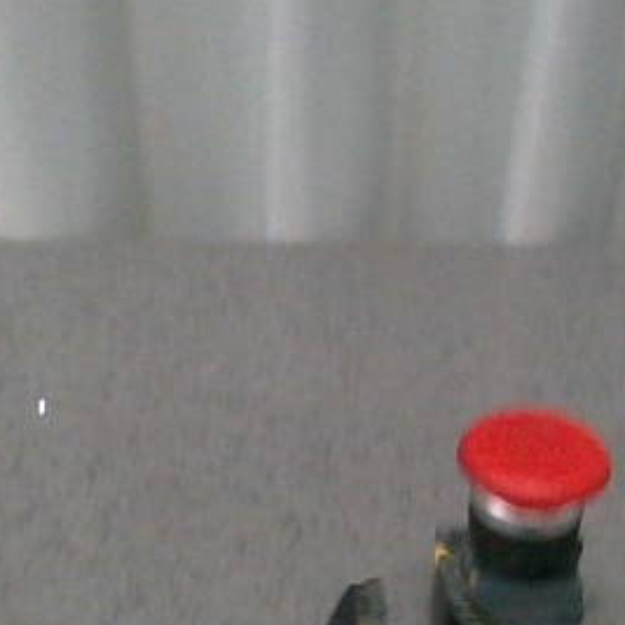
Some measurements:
Hey, how wide's the red button? Roughly is fine. Write numbers in words.
Four centimetres.
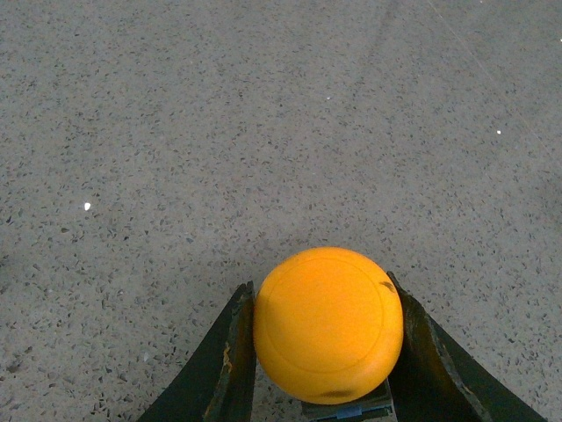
Hey, how wide's the yellow button? Roughly is fine. Write numbers in words.
Three centimetres.
